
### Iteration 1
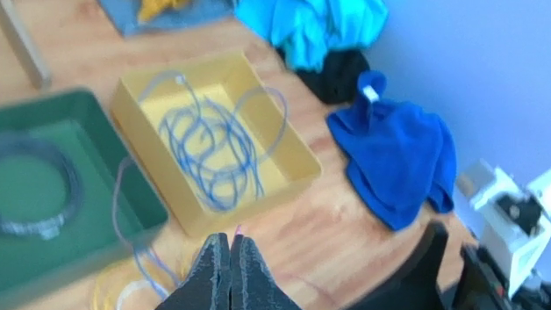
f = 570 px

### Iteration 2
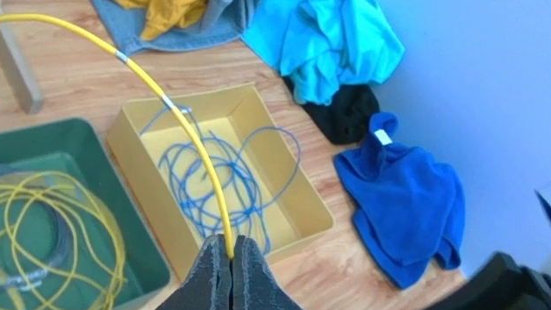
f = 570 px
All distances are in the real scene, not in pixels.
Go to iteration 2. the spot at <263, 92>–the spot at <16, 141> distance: 14.5 inches
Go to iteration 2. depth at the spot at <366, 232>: 28.9 inches
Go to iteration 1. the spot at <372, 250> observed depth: 29.1 inches
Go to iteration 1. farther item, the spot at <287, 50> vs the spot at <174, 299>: The spot at <287, 50>
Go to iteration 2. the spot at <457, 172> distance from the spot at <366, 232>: 8.0 inches
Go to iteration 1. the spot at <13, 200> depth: 21.7 inches
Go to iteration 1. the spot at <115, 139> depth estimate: 23.3 inches
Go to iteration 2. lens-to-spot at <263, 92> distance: 31.0 inches
